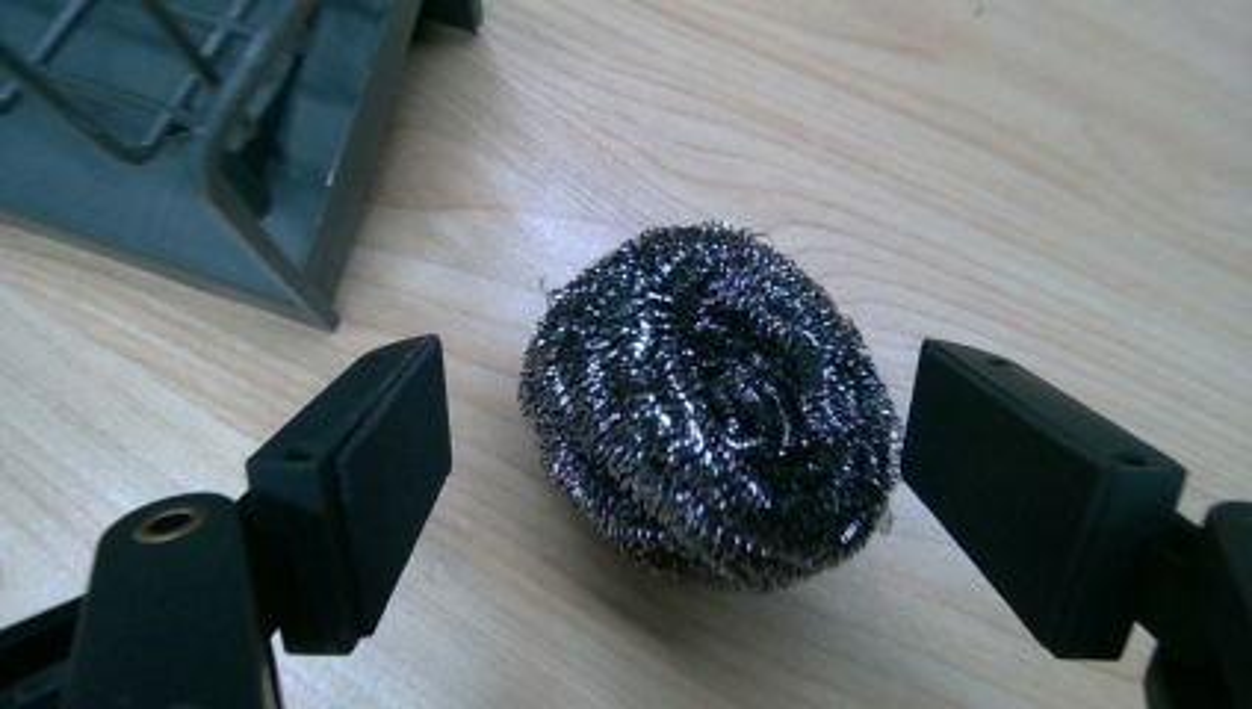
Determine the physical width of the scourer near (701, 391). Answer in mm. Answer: In reality, the scourer near (701, 391) is 68 millimetres wide.
